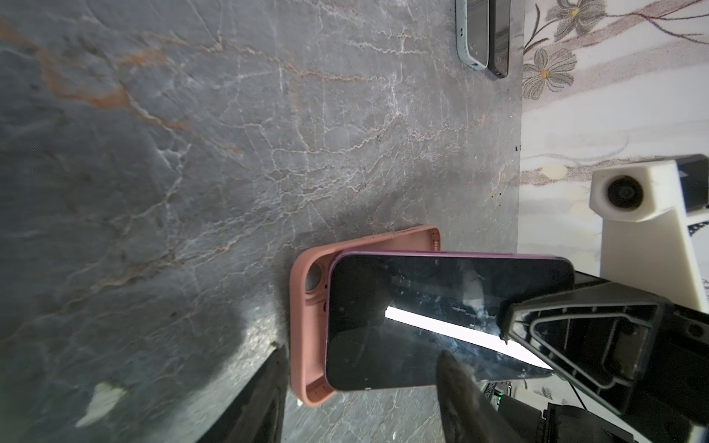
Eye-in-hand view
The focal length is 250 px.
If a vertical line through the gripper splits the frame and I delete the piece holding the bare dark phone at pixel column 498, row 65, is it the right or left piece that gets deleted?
right
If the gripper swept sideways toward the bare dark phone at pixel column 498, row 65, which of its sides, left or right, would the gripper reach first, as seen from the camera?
left
